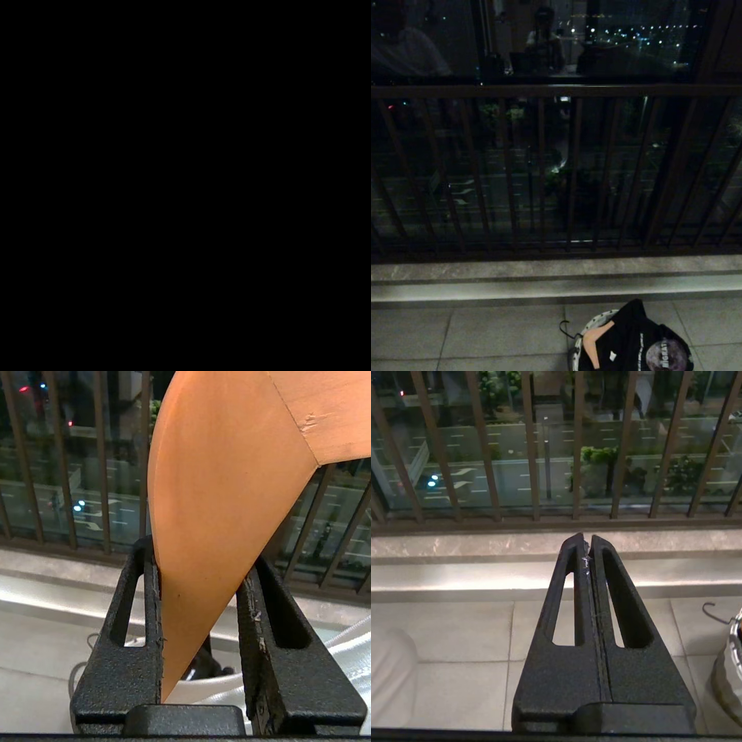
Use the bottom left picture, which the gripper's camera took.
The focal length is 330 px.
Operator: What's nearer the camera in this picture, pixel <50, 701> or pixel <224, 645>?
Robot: pixel <50, 701>
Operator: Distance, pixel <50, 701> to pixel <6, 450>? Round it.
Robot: approximately 82 centimeters
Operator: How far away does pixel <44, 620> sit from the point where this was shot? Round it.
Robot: approximately 134 centimeters
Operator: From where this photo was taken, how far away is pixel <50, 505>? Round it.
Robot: approximately 113 centimeters
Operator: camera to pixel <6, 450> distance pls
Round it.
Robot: approximately 101 centimeters
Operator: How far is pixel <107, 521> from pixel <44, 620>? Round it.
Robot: approximately 53 centimeters
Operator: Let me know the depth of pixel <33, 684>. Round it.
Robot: approximately 114 centimeters
